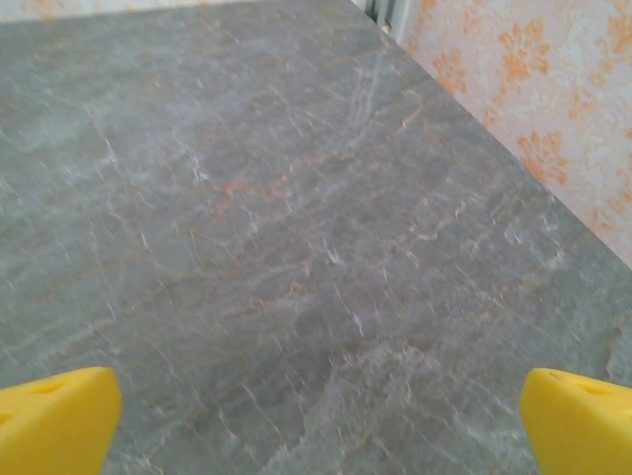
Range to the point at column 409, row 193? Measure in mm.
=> Approximately 266 mm.
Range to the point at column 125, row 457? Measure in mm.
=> Approximately 161 mm.
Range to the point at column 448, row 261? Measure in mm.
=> Approximately 234 mm.
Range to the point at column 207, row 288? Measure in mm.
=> Approximately 211 mm.
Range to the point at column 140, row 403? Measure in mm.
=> Approximately 174 mm.
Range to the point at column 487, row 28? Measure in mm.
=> Approximately 361 mm.
